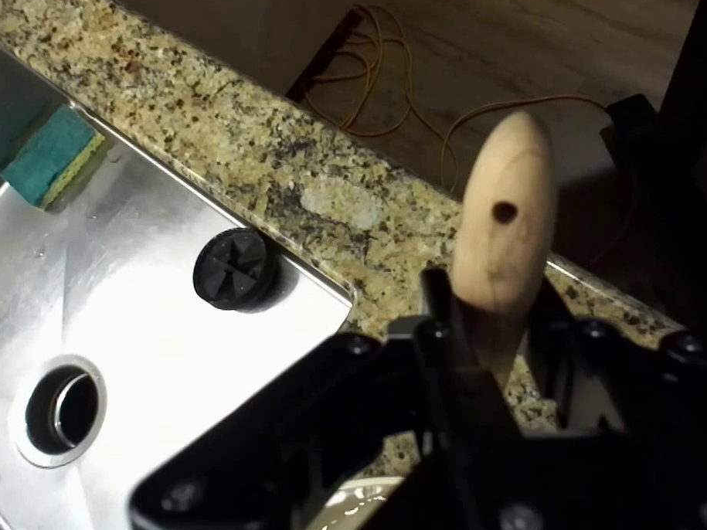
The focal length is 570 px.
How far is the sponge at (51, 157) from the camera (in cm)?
69.7
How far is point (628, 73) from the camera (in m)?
1.25
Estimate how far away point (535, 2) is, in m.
1.35
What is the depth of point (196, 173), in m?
0.43
